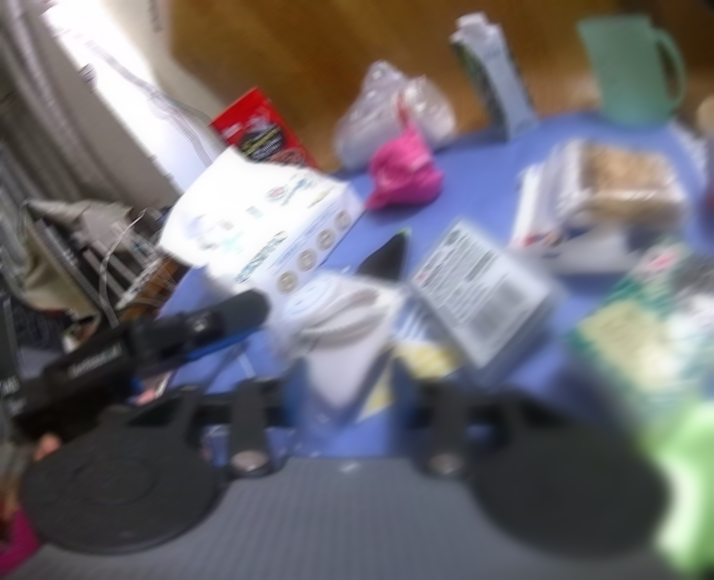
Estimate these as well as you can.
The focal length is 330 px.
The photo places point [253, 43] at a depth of forty-four centimetres.
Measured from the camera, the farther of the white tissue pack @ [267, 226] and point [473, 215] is the white tissue pack @ [267, 226].
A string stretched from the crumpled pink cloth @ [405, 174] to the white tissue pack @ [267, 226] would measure thirteen centimetres.
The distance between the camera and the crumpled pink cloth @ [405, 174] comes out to twenty-eight centimetres.
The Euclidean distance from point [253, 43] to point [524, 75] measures forty-three centimetres.
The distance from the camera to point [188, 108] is sixty-five centimetres.
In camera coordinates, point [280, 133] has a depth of forty-five centimetres.
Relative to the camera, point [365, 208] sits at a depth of thirty-three centimetres.
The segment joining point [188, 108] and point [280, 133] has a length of forty centimetres.
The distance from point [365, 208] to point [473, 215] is thirteen centimetres.
